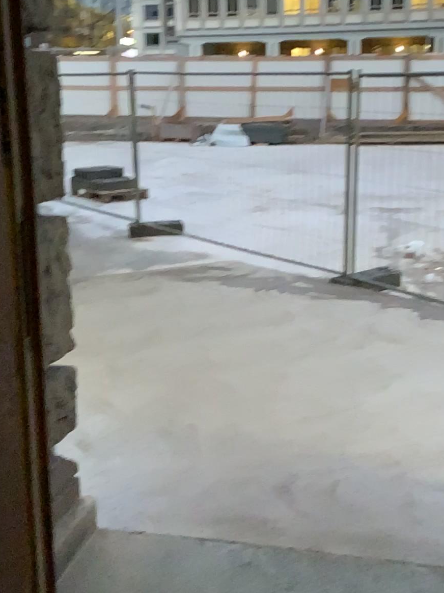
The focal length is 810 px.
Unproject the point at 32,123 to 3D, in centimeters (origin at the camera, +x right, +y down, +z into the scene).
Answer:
(-51, -47, 218)

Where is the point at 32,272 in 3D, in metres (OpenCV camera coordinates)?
(-0.41, -0.05, 1.78)

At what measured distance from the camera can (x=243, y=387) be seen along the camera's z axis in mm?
4388

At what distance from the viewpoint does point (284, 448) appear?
355 cm

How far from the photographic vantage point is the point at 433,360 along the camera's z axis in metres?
4.74

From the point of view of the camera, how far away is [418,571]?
8.39ft

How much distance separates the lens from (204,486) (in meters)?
3.17

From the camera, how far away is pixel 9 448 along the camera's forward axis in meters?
1.71

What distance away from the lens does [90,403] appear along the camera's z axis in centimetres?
417

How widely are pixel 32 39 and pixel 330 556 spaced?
1810 millimetres

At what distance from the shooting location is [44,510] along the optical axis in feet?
6.20

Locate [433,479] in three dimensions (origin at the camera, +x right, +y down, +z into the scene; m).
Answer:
(0.83, 0.71, 3.20)

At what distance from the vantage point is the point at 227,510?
9.74 feet
